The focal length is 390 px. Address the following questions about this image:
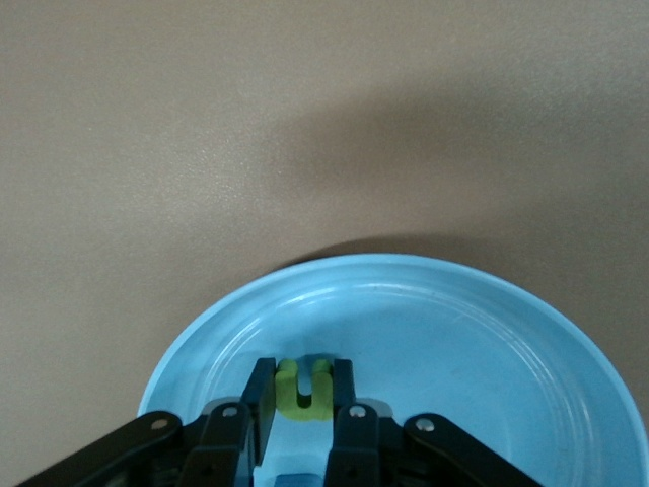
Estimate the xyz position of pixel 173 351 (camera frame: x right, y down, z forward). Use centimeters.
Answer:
(-5.8, 3.9, 14.6)

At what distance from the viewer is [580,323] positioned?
0.158m

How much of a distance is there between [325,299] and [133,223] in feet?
0.289

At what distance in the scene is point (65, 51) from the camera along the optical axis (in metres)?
0.154

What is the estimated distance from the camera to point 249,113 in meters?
0.152

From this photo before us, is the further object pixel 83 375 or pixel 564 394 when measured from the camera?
pixel 83 375

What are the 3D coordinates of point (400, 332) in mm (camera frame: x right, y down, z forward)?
(29, 34, 160)

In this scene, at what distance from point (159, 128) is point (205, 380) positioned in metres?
0.107

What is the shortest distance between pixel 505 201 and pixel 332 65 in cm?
8.4

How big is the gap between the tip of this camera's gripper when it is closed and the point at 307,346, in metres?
0.021

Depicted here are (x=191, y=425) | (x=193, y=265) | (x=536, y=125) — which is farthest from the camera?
(x=193, y=265)

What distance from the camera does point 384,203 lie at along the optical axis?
155mm

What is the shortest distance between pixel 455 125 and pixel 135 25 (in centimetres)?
12.8

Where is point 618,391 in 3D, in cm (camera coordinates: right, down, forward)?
(10.0, 4.9, 13.4)

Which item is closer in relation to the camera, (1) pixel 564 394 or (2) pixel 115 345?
(1) pixel 564 394

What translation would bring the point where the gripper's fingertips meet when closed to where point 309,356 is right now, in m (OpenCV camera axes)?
(0.003, -0.016, 0.002)

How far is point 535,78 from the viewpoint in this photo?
0.140m

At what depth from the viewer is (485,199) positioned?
15.1 centimetres

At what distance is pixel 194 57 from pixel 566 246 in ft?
0.529

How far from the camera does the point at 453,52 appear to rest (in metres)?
0.141

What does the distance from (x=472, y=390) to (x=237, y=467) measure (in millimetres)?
111

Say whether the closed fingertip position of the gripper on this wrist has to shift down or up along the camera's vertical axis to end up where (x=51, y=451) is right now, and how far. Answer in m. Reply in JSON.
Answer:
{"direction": "down", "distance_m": 0.041}

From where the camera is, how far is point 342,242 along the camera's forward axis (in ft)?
0.524

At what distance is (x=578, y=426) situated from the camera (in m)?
0.154

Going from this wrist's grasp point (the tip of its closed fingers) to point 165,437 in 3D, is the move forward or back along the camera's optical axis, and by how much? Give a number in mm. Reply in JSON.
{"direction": "back", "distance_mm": 59}

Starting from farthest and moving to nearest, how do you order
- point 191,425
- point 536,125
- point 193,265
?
point 193,265
point 536,125
point 191,425

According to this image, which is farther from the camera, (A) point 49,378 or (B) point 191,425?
(A) point 49,378
